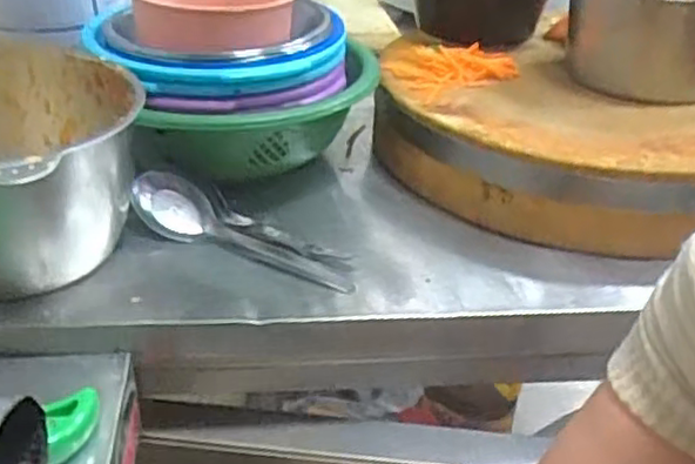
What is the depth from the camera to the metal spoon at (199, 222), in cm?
53.0
